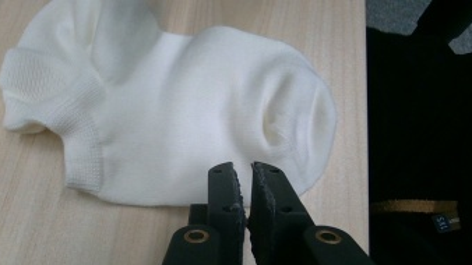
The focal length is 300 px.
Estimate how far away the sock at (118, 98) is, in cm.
13.5
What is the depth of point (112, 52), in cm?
14.4
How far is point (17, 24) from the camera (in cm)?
14.3
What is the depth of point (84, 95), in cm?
13.3
